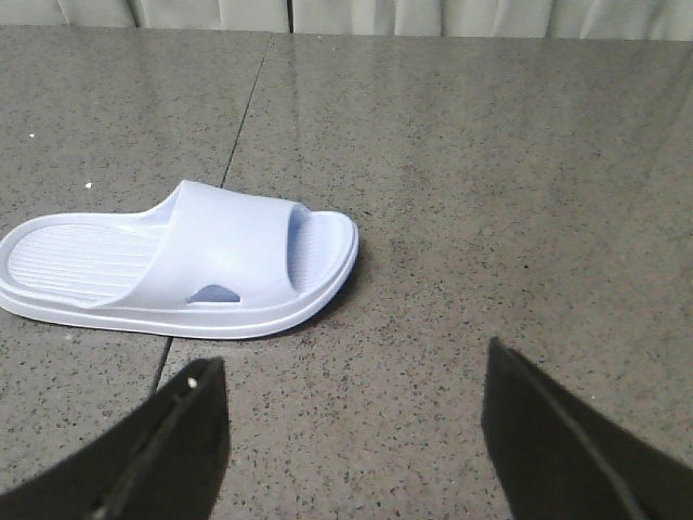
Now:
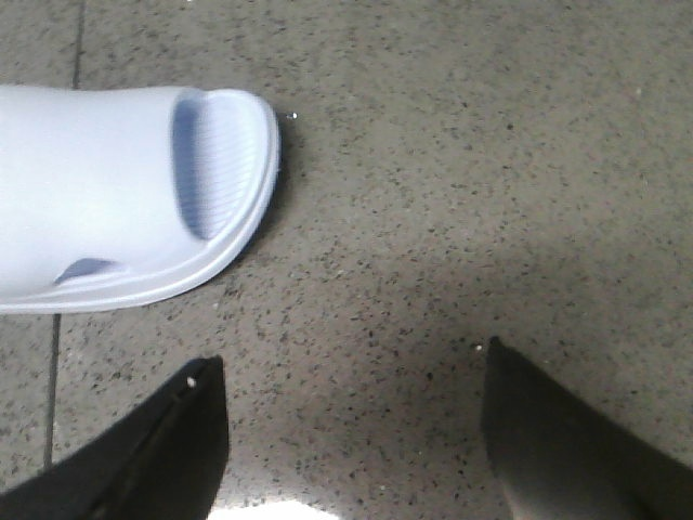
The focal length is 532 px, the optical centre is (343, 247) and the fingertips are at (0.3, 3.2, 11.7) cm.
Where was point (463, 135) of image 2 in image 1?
[491, 267]
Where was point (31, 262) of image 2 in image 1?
[179, 278]
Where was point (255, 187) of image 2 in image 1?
[337, 266]
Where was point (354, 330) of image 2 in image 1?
[402, 382]
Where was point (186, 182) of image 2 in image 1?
[290, 255]
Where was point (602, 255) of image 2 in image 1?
[603, 357]
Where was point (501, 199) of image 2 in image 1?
[521, 310]
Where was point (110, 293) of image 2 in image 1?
[222, 319]
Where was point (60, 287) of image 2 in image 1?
[188, 306]
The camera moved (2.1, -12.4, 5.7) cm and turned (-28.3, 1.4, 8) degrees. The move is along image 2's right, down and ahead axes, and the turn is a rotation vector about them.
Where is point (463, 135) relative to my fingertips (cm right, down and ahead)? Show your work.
In image 1: (491, 267)
Lens distortion: small
With the camera's turn undone = (491, 267) rotated by (28.3, -1.4, -8) degrees = (476, -36)
Disparity in y = -36 − 135 = -171 px
Pixels from centre = -36 − 247 = -283 px
Depth = (focal length × move down − pixels from centre × move ahead) ÷ disparity = (532 × (-12.4) − (-283) × 5.7) ÷ (-171) = (-6596.8 − (-1613.1)) ÷ (-171) = -4983.7 ÷ (-171) = 29.1 cm
Right of the camera = (x − centre x) × depth ÷ focal length = (463 − 343) × 29.1 ÷ 532 = 6.6 cm
Down from the camera = (y − centre y) × depth ÷ focal length = (135 − 247) × 29.1 ÷ 532 = -6.1 cm
Offset = (right, down, depth) − fingertips = (6.6, -6.1, 29.1) − (0.3, 3.2, 11.7) = (6.3, -9.3, 17.4) cm
Between the fingers? no
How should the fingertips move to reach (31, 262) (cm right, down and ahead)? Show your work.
In image 1: (179, 278)
Lens distortion: small
With the camera's turn undone = (179, 278) rotated by (28.3, -1.4, -8) degrees = (136, 27)
Disparity in y = 27 − 262 = -235 px
Pixels from centre = 27 − 247 = -220 px
Depth = (focal length × move down − pixels from centre × move ahead) ÷ disparity = (532 × (-12.4) − (-220) × 5.7) ÷ (-235) = (-6596.8 − (-1254)) ÷ (-235) = -5342.8 ÷ (-235) = 22.7 cm
Right of the camera ≈ -13.1 cm
Down from the camera ≈ 0.7 cm
Offset = (right, down, depth) − fingertips = (-13.1, 0.7, 22.7) − (0.3, 3.2, 11.7) = (-13.4, -2.5, 11.0) cm
Between the fingers? no
